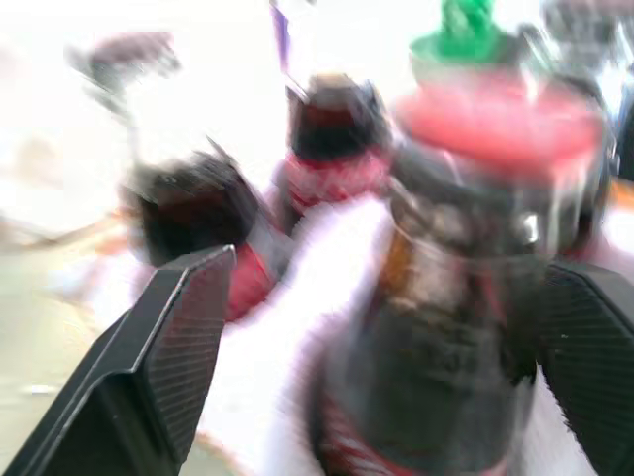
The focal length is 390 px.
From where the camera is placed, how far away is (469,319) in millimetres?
78

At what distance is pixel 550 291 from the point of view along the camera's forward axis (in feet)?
0.26

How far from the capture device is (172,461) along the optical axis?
0.07 metres

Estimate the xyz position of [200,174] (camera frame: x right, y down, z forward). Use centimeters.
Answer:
(-3.8, -2.2, 13.2)

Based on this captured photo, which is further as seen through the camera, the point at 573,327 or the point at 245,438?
the point at 245,438

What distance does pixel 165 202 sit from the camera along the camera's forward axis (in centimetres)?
13.1

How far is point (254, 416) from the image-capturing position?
0.11 m

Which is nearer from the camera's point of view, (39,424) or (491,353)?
(39,424)

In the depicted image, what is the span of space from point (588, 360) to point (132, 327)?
0.08 meters

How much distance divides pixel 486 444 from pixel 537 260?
4.9 cm

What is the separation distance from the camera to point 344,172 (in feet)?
0.60

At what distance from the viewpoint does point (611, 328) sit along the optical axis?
65 millimetres

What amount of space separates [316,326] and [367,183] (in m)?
0.09

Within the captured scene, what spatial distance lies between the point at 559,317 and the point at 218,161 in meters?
0.11

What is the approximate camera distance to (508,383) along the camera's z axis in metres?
0.09

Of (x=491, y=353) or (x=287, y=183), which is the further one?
(x=287, y=183)

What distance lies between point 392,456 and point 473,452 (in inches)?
0.79

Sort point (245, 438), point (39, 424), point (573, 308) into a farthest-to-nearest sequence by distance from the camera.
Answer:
point (245, 438), point (573, 308), point (39, 424)

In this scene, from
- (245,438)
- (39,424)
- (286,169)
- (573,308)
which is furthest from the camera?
(286,169)

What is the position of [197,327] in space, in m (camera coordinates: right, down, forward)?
(-0.022, 0.017, 0.074)

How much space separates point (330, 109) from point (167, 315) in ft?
0.43

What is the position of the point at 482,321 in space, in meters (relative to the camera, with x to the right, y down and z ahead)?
(0.034, 0.017, 0.078)

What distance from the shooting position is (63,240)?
12.85 inches
